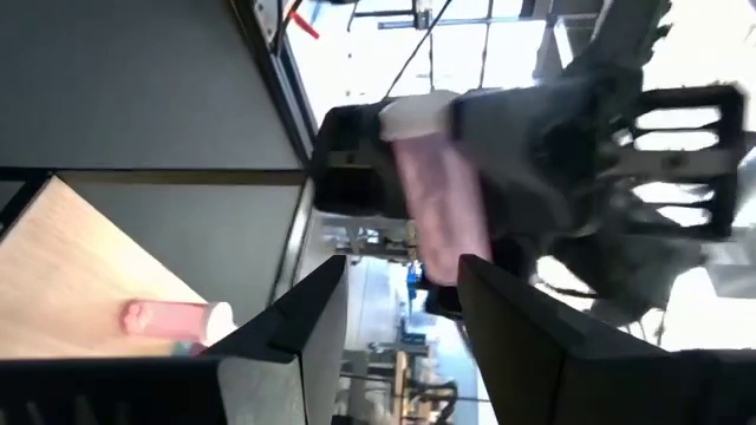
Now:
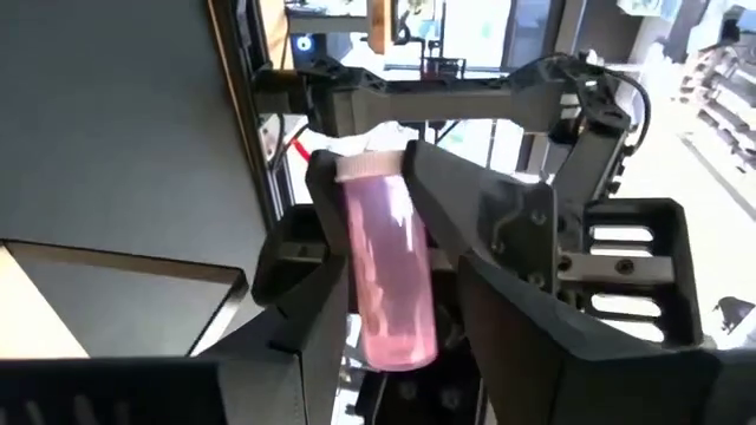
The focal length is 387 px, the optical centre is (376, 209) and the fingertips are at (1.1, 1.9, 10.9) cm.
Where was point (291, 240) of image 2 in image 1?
[337, 149]
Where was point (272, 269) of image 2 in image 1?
[325, 176]
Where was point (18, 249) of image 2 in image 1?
[69, 177]
